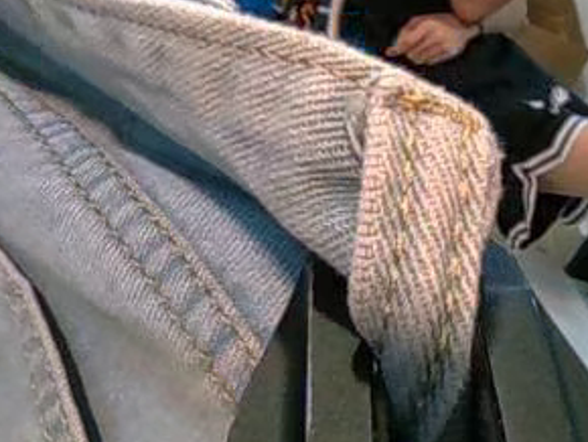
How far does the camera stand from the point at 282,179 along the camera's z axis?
85 millimetres

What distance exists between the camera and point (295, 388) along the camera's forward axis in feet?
0.248

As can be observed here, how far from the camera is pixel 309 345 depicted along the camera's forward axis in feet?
0.252

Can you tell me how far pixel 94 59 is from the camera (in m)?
0.104

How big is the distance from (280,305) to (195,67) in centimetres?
3.5

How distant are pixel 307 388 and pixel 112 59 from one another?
0.049 meters

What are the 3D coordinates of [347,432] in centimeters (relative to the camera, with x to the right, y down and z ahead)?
(0.5, 1.7, 7.0)

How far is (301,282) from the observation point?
0.270ft

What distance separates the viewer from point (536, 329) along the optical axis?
0.079 metres

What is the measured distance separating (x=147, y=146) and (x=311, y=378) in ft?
0.194

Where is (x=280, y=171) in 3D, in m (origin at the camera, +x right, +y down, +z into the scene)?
(-0.001, -0.005, 0.085)

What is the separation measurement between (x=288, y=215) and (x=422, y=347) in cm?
2.0

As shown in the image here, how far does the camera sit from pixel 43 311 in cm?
12.7

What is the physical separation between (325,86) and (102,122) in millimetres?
60

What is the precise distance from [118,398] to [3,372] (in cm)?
2.5

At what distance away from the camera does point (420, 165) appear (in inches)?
2.86

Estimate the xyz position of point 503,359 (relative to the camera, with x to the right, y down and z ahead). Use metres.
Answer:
(0.019, 0.012, 0.075)

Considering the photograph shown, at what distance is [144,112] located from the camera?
10.5 cm
